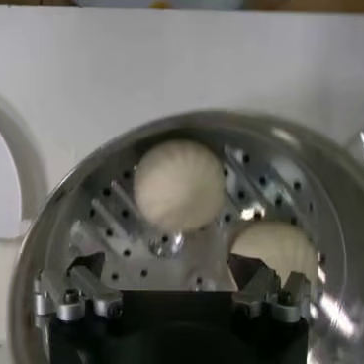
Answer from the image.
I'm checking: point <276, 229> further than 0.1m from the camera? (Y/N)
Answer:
Y.
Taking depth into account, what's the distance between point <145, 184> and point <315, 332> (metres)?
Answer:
Roughly 0.220m.
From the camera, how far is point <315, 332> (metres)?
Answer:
Roughly 0.322m.
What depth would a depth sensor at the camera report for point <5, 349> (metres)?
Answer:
Roughly 0.437m.
